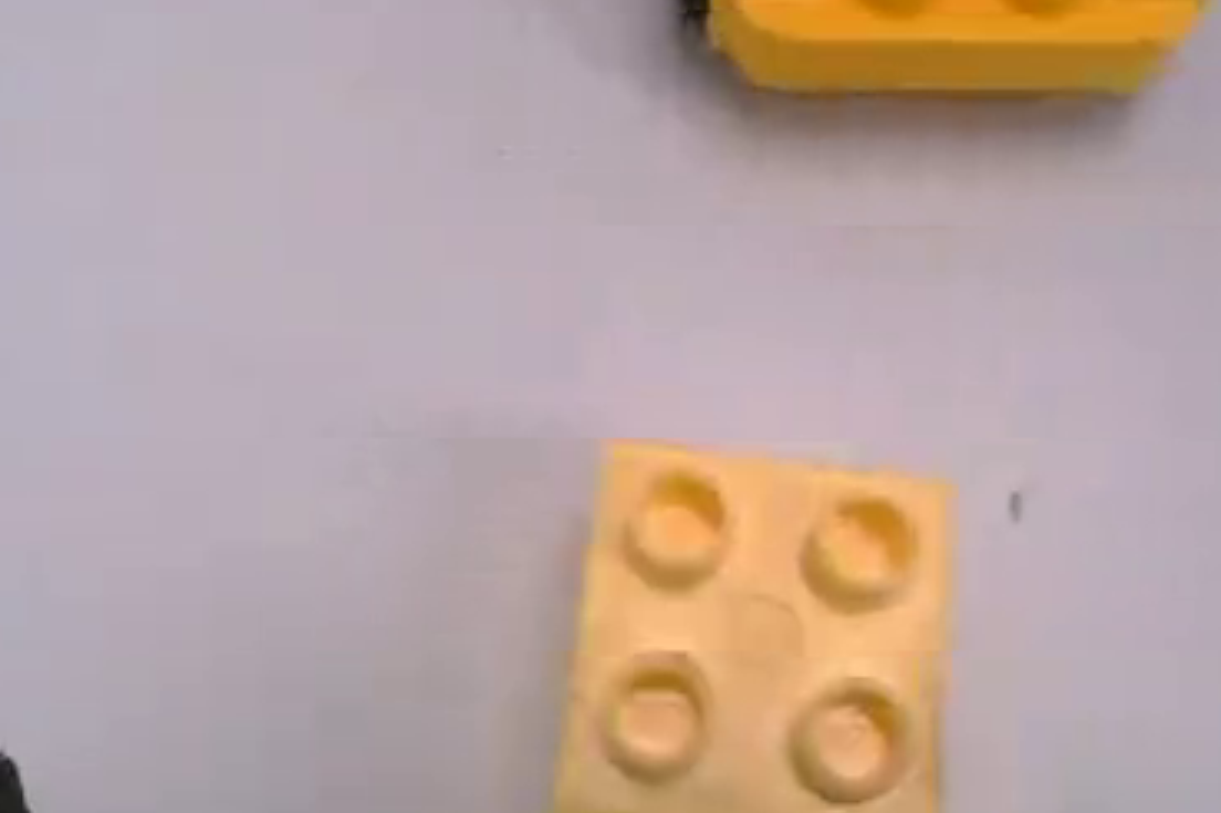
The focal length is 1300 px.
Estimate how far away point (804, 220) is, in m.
0.152
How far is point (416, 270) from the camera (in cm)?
14.7
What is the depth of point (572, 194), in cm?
15.2
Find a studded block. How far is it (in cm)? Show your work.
Location: (751, 741)
Opposite edges: (563, 723), (941, 772)
Apparent size = sqrt((941 - 563)^2 + (772 - 723)^2) = 381 px
True size: about 3.2 cm
Distance = focal length * true size / apparent size = 1300 * 3.2 / 381 = 10.9 cm
